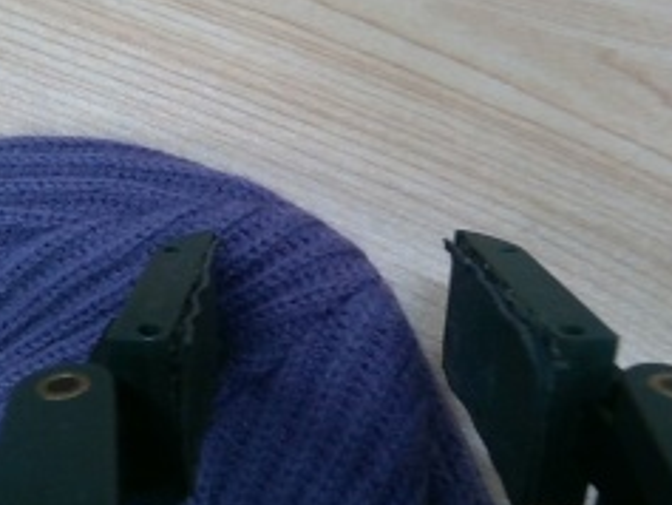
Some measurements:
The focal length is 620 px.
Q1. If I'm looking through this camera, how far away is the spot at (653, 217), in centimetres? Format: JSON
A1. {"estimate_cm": 12.9}

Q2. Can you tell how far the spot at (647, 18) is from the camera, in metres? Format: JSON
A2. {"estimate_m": 0.140}

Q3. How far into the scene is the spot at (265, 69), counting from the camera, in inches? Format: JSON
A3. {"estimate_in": 5.5}

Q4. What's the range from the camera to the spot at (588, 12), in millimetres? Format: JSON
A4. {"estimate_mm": 141}

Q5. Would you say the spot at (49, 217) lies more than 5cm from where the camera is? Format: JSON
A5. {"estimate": true}

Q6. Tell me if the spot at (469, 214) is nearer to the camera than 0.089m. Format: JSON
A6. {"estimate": false}

